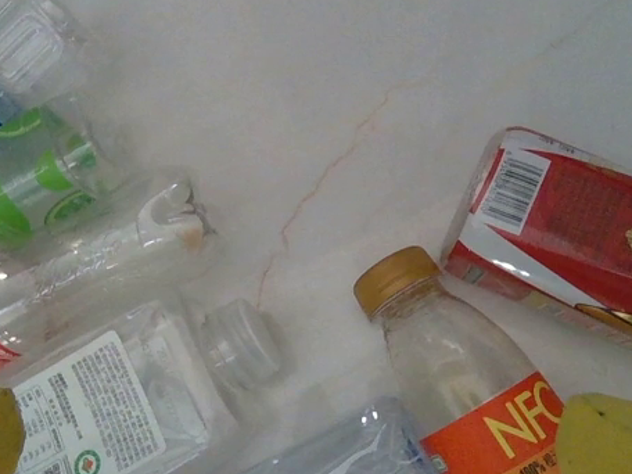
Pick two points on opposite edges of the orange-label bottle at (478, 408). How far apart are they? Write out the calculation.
Real span ≈ 5.6 cm
Opposite edges: (421, 446), (537, 371)
Span in the image = √((537 − 421)² + (446 − 371)²) = 138 px
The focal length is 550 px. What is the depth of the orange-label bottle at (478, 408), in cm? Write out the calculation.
Distance from the camera = focal length × real span ÷ span in the image = 550 × 5.6 ÷ 138 = 22.3 cm
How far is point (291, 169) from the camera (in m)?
0.31
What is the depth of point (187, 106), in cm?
33.7
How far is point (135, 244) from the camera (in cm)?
26.8
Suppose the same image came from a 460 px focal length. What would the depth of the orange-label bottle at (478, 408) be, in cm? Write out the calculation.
Distance from the camera = focal length × real span ÷ span in the image = 460 × 5.6 ÷ 138 = 18.7 cm
